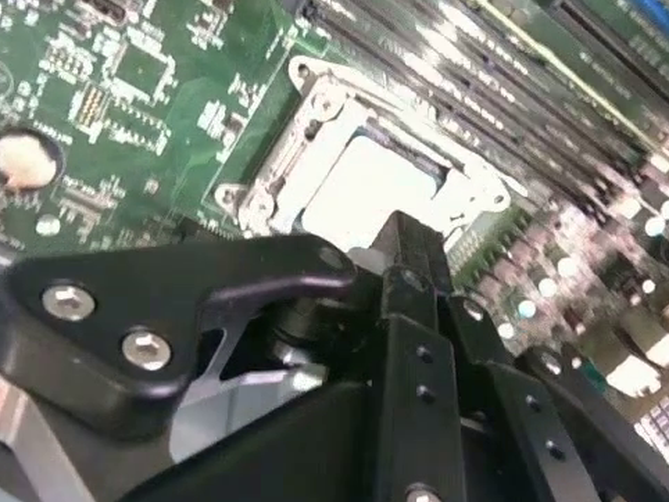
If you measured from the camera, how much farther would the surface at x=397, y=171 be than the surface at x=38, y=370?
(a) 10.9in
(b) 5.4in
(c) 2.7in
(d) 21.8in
b

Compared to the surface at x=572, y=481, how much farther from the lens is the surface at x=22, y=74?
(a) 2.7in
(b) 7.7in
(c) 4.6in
c

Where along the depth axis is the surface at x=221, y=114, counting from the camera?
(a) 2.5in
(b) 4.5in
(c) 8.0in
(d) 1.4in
c

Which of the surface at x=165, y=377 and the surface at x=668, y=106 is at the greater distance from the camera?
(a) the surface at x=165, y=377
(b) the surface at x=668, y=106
b

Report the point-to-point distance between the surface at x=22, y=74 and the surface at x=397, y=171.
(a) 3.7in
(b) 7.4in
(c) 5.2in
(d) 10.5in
c

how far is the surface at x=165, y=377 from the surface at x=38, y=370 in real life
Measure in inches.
0.6in

